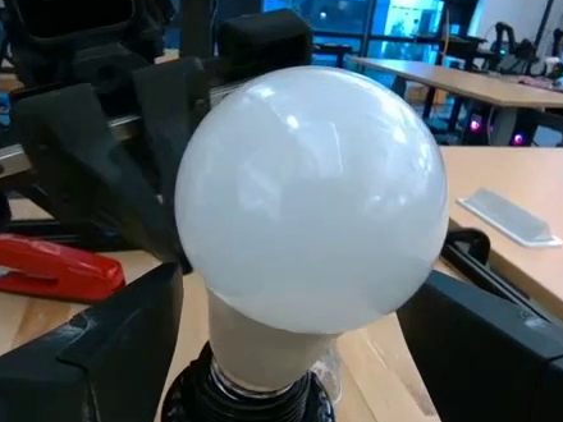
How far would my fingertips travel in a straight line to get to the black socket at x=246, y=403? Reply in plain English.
Close to 39mm.
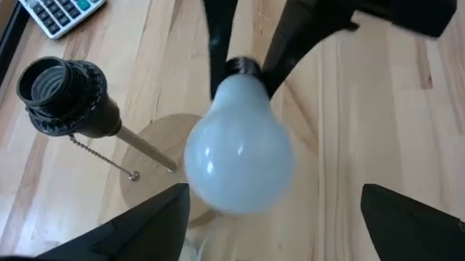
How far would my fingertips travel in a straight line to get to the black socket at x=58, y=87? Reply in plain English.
Close to 145mm.
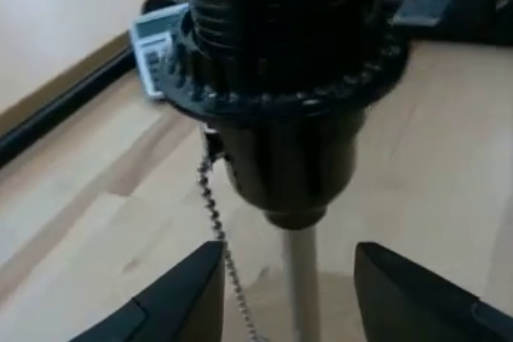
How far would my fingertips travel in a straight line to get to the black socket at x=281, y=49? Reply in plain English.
Close to 49mm.
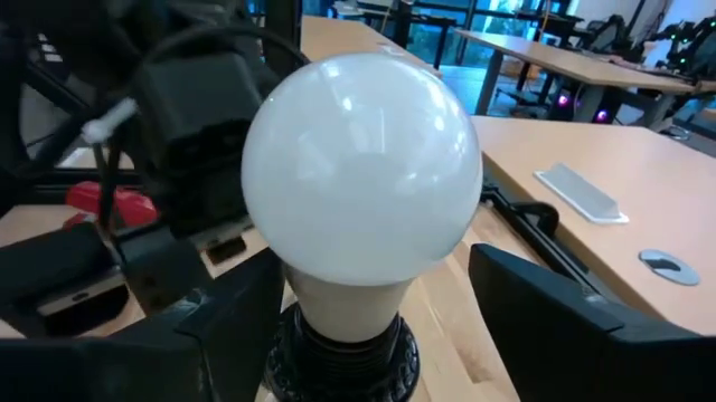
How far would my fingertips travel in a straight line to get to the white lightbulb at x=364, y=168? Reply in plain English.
Close to 44mm.
